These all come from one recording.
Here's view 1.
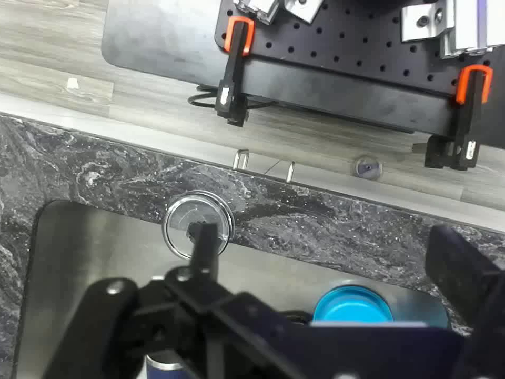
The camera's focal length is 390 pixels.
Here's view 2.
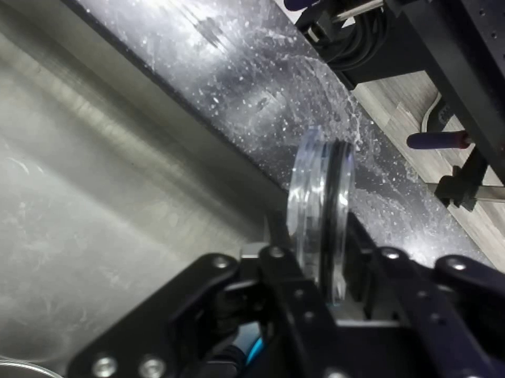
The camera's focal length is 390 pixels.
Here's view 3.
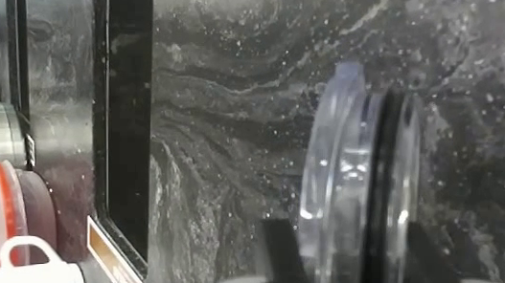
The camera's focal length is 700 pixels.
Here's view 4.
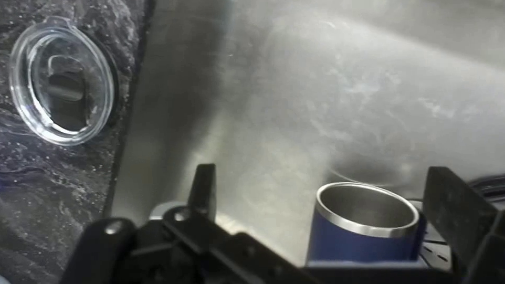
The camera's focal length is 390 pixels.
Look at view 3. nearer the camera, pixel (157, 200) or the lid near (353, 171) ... The lid near (353, 171)
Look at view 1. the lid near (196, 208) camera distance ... 47 cm
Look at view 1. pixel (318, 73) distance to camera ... 45 cm
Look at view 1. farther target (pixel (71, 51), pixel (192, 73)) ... Pixel (71, 51)
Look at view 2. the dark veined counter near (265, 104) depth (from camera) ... 24 cm
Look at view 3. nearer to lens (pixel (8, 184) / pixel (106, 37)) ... Pixel (106, 37)
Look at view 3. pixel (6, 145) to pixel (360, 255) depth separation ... 74 cm
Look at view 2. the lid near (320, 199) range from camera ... 15 cm
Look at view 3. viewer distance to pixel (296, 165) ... 31 cm
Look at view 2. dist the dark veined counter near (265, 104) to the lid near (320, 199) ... 11 cm
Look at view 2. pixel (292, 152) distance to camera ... 25 cm
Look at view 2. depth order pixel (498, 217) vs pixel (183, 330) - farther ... Pixel (498, 217)
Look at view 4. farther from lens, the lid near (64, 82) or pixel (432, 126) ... Pixel (432, 126)
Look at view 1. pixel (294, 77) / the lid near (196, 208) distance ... 19 cm
